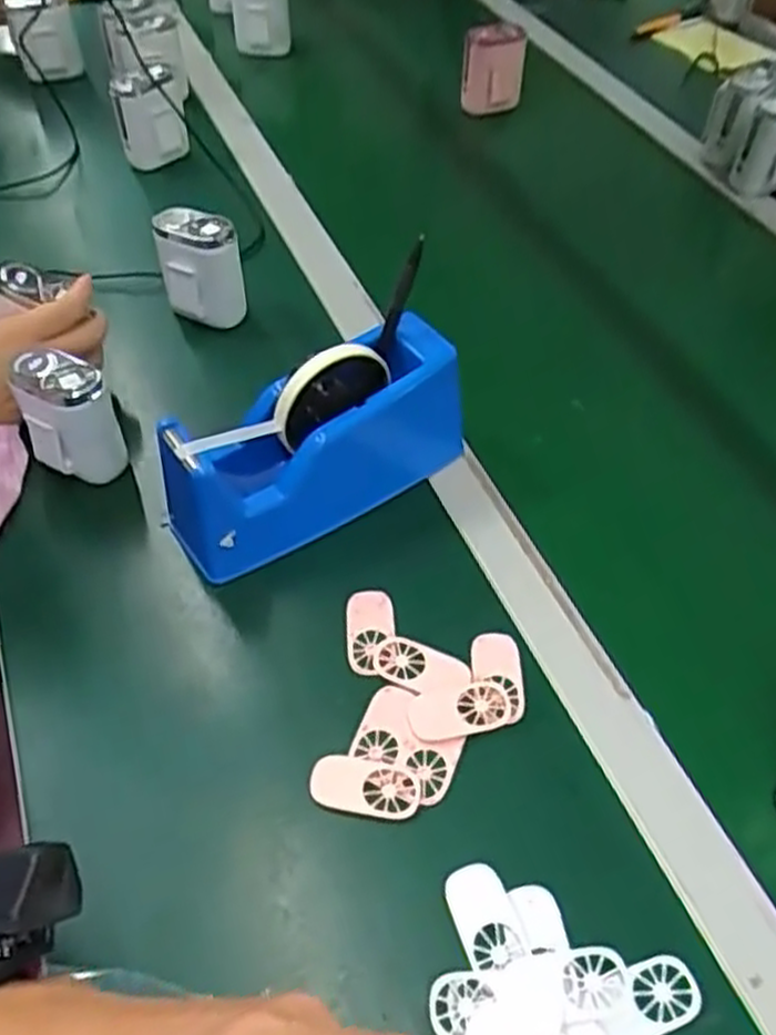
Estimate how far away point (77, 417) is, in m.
0.544
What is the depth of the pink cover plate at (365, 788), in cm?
44.5
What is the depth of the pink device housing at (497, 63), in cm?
91.9
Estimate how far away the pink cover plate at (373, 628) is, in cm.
50.7
